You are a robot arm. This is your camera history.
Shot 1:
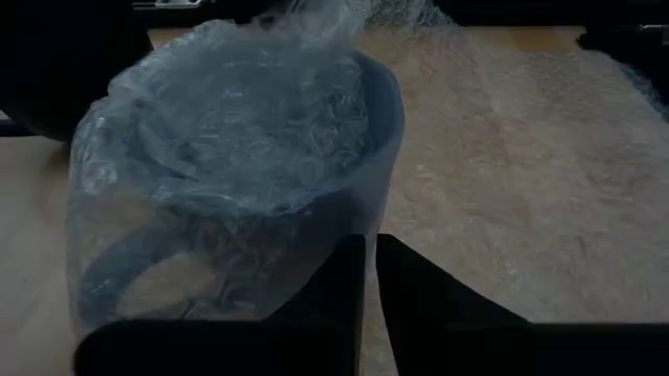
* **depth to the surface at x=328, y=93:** 0.131 m
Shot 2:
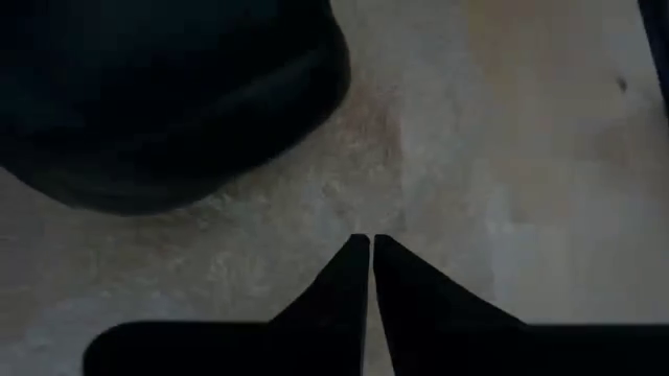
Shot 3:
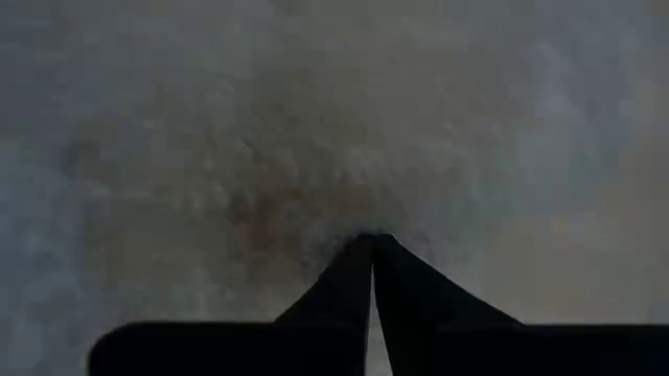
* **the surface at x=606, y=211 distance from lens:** 0.124 m
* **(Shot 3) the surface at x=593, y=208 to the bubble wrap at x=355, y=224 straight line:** 0.090 m
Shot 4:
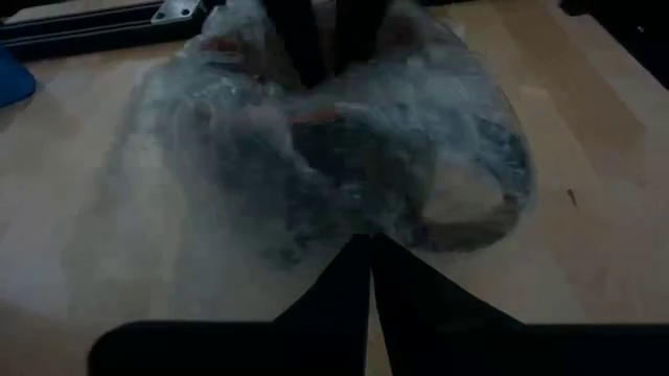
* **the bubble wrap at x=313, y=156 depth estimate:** 0.118 m
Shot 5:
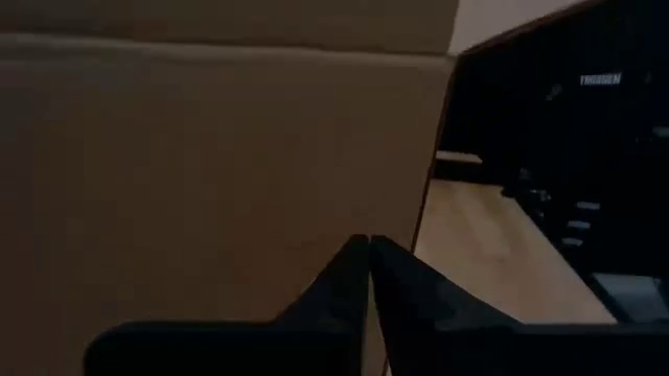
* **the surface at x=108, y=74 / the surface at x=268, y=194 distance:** 0.074 m
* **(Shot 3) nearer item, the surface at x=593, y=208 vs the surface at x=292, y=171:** the surface at x=292, y=171
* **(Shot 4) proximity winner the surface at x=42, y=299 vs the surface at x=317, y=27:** the surface at x=317, y=27
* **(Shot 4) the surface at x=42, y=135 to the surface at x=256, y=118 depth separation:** 0.188 m
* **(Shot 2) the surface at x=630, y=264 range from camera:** 0.181 m
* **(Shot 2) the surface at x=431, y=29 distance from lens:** 0.208 m
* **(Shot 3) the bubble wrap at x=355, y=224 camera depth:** 0.106 m
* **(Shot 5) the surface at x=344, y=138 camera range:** 0.140 m
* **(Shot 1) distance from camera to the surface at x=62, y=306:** 0.171 m
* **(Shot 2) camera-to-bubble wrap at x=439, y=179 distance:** 0.185 m
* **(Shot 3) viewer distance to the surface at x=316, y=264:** 0.106 m
